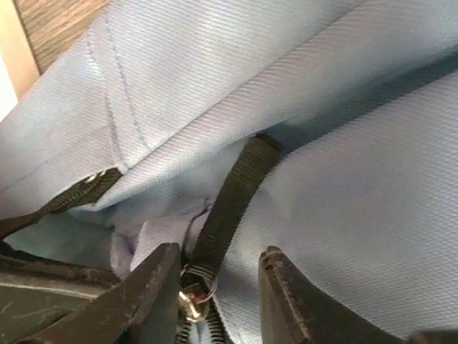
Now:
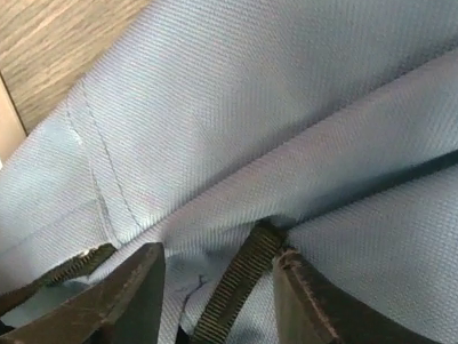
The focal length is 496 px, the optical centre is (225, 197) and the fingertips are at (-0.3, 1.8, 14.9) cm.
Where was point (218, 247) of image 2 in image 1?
[224, 161]
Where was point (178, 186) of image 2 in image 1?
[189, 103]
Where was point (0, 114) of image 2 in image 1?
[18, 53]
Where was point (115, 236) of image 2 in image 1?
[123, 159]
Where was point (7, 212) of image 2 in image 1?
[20, 144]
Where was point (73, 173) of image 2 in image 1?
[87, 102]
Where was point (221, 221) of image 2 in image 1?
[227, 133]
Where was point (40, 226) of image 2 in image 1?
[51, 155]
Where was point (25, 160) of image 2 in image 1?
[42, 92]
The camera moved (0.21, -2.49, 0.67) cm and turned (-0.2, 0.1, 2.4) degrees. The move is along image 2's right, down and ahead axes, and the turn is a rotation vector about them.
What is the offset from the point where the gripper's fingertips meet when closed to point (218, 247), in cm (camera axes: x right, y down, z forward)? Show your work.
In image 1: (224, 161)
Lens distortion: small
Without the rotation = (224, 161) rotated by (0.2, -0.1, -2.4) degrees = (222, 159)
Shift in y = 159 - 247 = -88 px
Pixels from centre = 159 - 197 = -38 px
Depth = (focal length · move down - pixels from centre · move ahead) / shift = (496 · (-2.49) - (-38) · 0.67) / (-88) = (-1235.04 - (-25.46)) / (-88) = -1209.58 / (-88) = 13.7 cm
Right of the camera = (x - centre x) · depth / focal length = (218 - 225) · 13.7 / 496 = -0.2 cm
Down from the camera = (y - centre y) · depth / focal length = (247 - 197) · 13.7 / 496 = 1.4 cm
Offset = (right, down, depth) - fingertips = (-0.2, 1.4, 13.7) - (-0.3, 1.8, 14.9) = (0.1, -0.4, -1.2) cm
Would closing now pinch that exact spot? maybe
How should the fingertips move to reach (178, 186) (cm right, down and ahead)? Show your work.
In image 1: (189, 103)
Lens distortion: small
Without the rotation = (189, 103) rotated by (0.2, -0.1, -2.4) degrees = (184, 103)
Shift in y = 103 - 186 = -83 px
Pixels from centre = 103 - 197 = -94 px
Depth = (focal length · move down - pixels from centre · move ahead) / shift = (496 · (-2.49) - (-94) · 0.67) / (-83) = (-1235.04 - (-62.98)) / (-83) = -1172.06 / (-83) = 14.1 cm
Right of the camera = (x - centre x) · depth / focal length = (178 - 225) · 14.1 / 496 = -1.3 cm
Down from the camera = (y - centre y) · depth / focal length = (186 - 197) · 14.1 / 496 = -0.3 cm
Offset = (right, down, depth) - fingertips = (-1.3, -0.3, 14.1) - (-0.3, 1.8, 14.9) = (-1.0, -2.1, -0.8) cm
Would closing now pinch that exact spot? no
